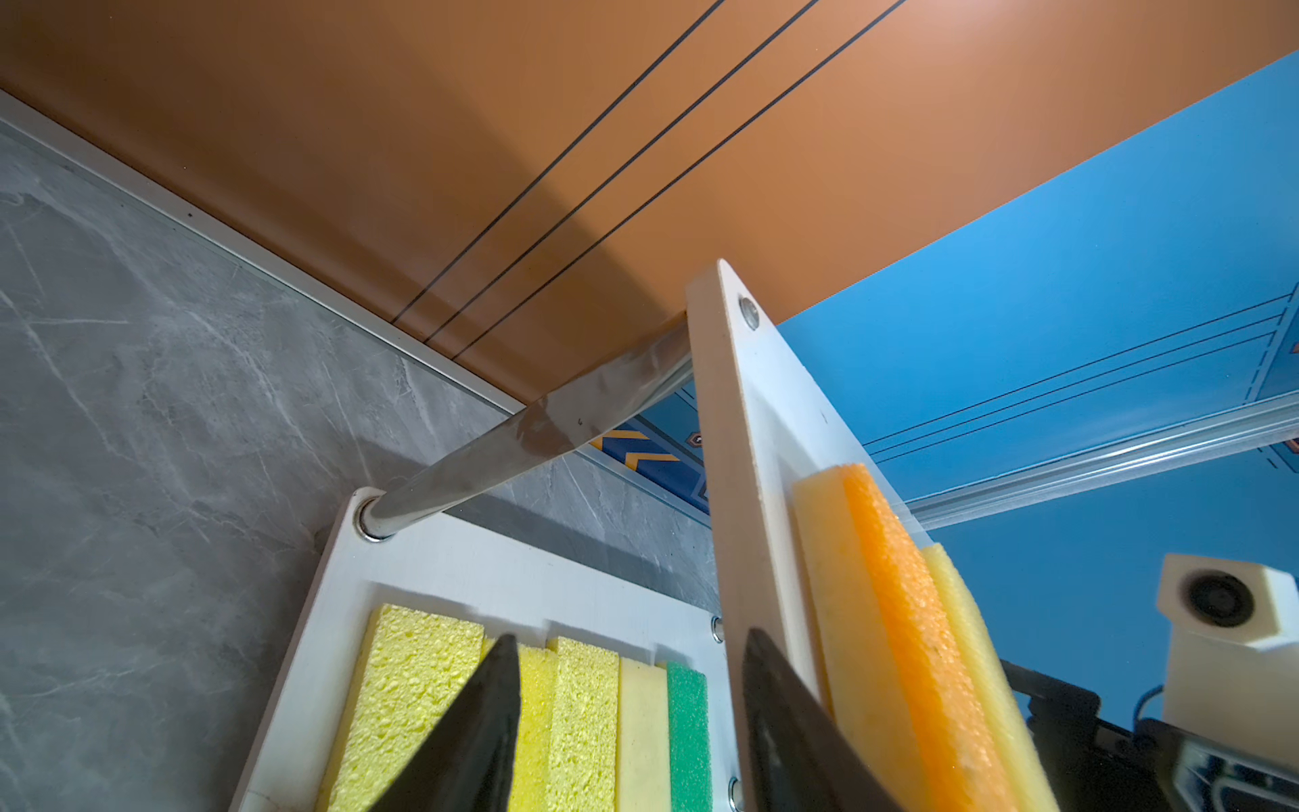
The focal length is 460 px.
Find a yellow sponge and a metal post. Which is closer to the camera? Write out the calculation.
Yellow sponge: pixel (584, 720), depth ≈ 36.9 cm
Metal post: pixel (629, 381), depth ≈ 19.8 cm
Depths: 19.8 < 36.9
Closer: metal post
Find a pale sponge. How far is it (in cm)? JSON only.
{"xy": [643, 681], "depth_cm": 43.1}
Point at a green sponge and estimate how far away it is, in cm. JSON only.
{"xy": [687, 686], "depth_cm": 47.9}
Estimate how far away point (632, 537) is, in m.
0.639
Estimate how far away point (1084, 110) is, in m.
0.337
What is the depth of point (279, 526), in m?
0.325
